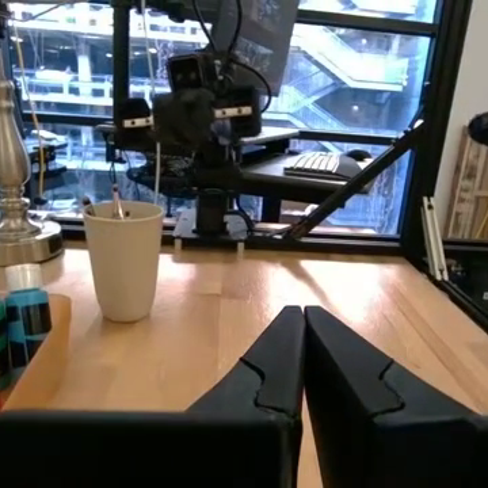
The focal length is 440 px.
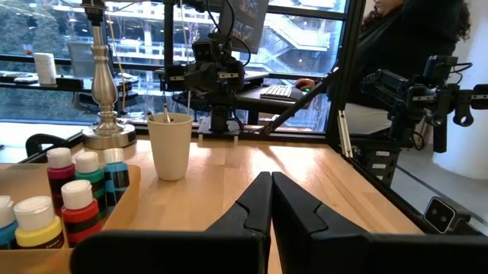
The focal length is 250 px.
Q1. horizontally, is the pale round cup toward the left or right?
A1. left

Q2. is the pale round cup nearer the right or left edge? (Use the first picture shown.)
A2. left

